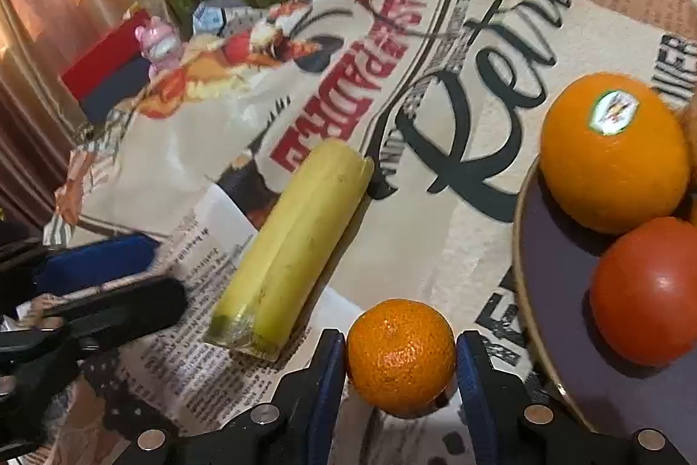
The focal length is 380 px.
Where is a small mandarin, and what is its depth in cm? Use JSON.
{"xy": [401, 357], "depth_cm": 10.9}
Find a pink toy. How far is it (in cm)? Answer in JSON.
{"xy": [158, 38], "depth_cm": 61.7}
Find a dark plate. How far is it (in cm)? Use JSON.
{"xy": [557, 242], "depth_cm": 14.6}
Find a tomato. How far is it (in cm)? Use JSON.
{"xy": [653, 290], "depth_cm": 9.6}
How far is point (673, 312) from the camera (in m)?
0.092
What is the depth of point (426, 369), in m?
0.109
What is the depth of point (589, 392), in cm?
11.0
